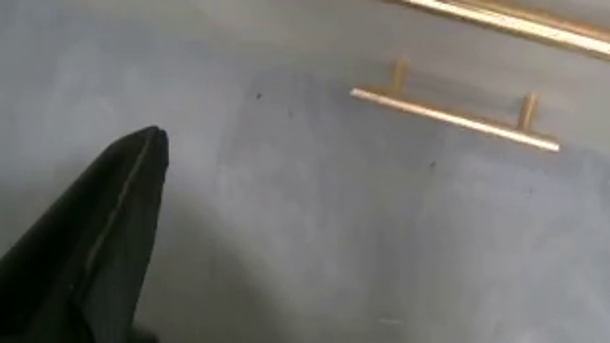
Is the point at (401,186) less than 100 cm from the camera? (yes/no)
yes

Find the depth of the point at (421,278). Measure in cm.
approx. 64.0 cm

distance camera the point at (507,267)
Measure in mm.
approx. 628 mm

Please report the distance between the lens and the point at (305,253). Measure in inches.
approx. 25.9 in

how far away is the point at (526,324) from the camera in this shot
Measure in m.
approx. 0.623 m

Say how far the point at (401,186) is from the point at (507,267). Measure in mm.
approx. 136 mm

